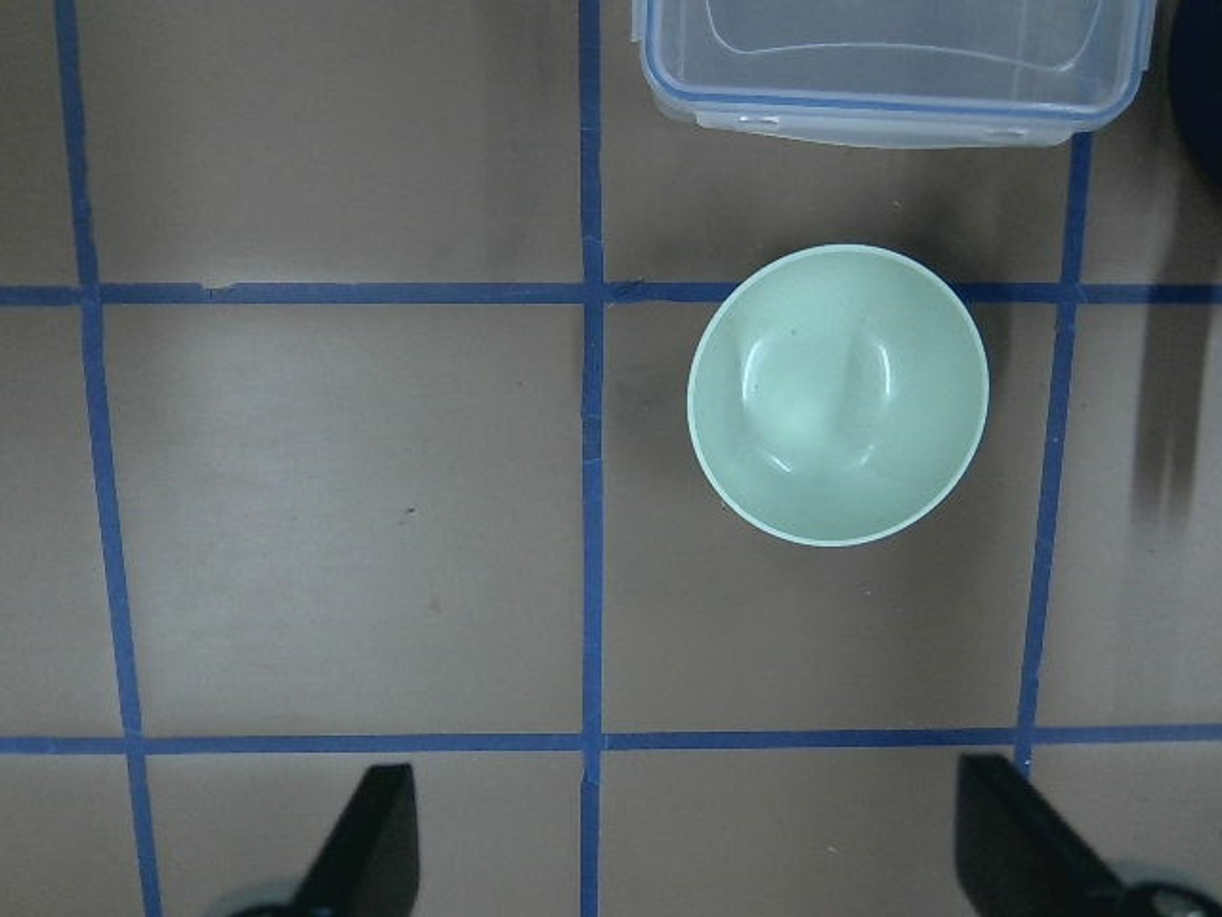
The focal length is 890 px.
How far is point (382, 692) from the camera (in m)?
0.47
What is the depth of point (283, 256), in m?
0.43
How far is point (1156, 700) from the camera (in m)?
0.48
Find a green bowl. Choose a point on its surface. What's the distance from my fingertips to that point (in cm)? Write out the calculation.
Where the fingertips would meet: at (680, 778), depth ≈ 16.0 cm
Green bowl: at (839, 394), depth ≈ 44.4 cm
Ahead = object depth - fingertip depth = 44.4 - 16.0 = 28.4 cm
Right of the fingertips ≈ 10.0 cm
Down from the fingertips ≈ -9.0 cm
Straight-line distance = sqrt(ahead^2 + right^2 + down^2) = sqrt(28.4^2 + 10.0^2 + (-9.0)^2) = 31.4 cm
